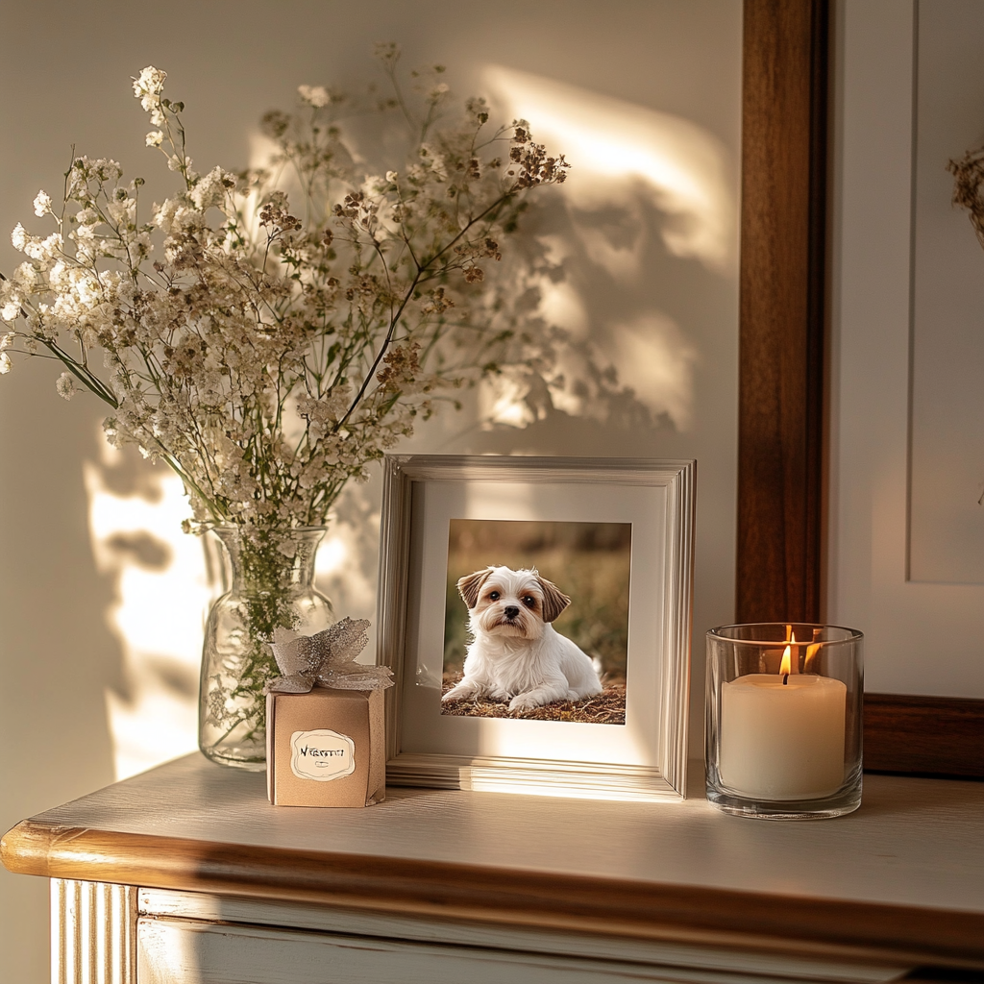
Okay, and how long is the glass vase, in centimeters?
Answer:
Around 14.8 centimetres.
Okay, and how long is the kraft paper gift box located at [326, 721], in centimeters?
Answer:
Around 10.1 centimetres.
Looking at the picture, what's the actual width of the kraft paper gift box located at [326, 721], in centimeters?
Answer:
Around 6.6 centimetres.
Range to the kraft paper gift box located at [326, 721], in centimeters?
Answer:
Around 80.1 centimetres.
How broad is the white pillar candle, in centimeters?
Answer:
Around 8.2 centimetres.
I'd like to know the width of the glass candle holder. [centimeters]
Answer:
Around 8.4 centimetres.
